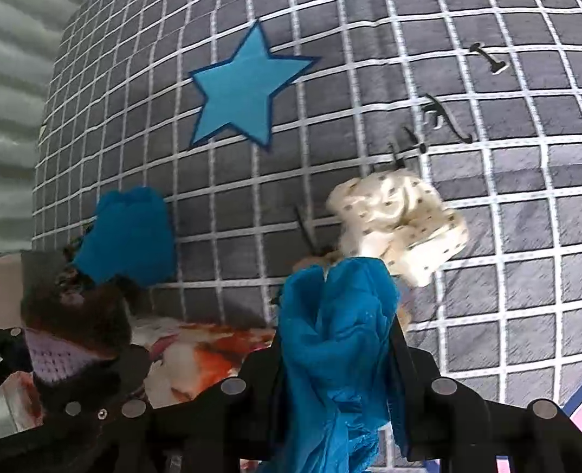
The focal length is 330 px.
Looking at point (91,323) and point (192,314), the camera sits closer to point (91,323).
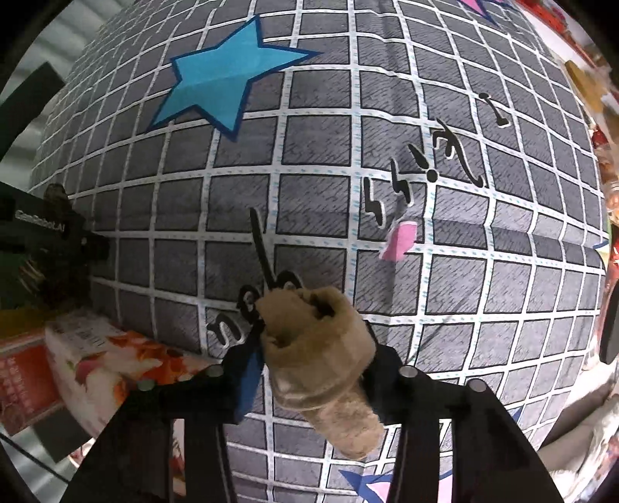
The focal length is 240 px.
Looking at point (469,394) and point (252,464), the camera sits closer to point (469,394).
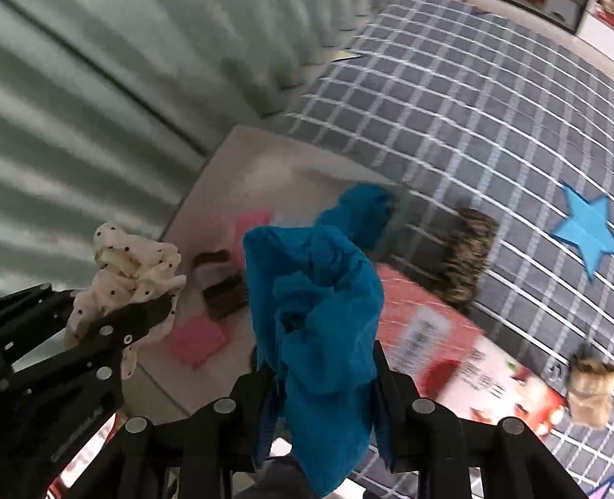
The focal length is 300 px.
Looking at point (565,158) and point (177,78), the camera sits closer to point (565,158).
